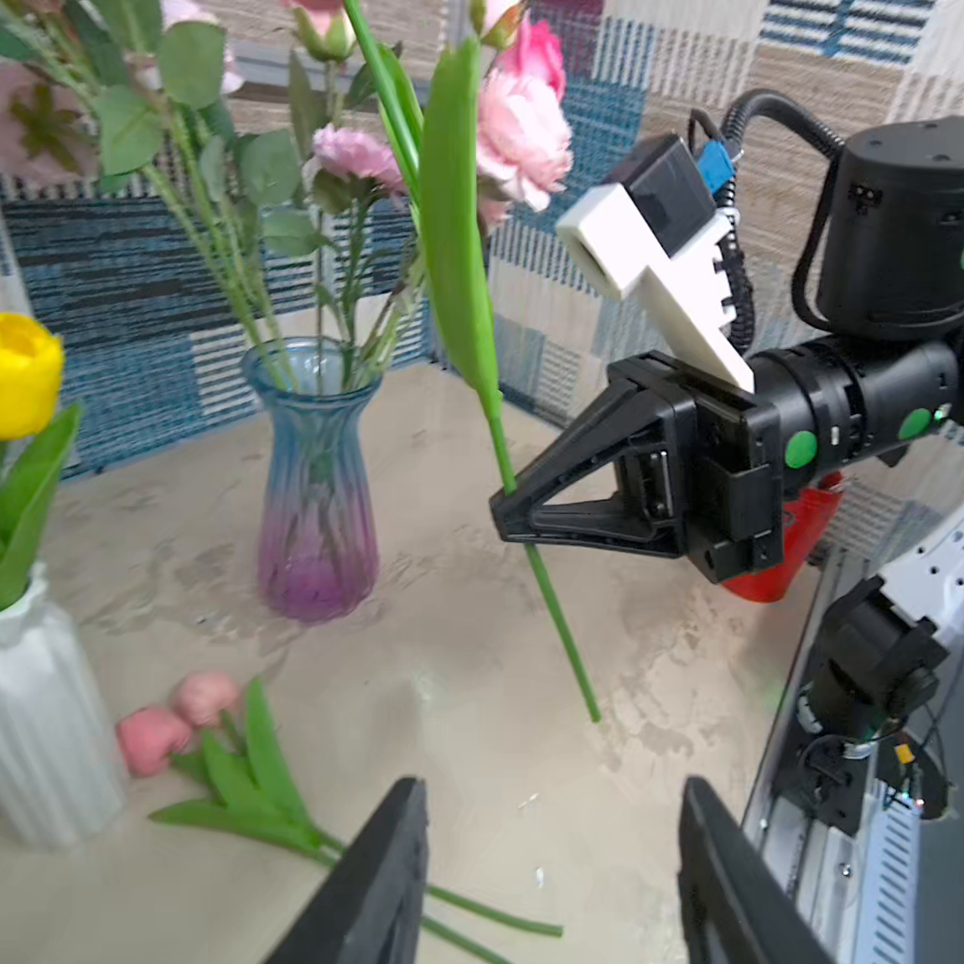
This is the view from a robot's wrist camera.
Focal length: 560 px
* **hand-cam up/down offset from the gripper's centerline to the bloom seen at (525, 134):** Up: 111 millimetres
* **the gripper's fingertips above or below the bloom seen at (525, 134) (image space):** Below
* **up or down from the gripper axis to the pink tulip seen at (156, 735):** Down
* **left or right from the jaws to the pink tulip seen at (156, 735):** Left
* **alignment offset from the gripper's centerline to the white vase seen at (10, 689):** Left: 267 millimetres and down: 118 millimetres
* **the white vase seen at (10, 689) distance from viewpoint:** 274 millimetres
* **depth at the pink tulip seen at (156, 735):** 376 millimetres
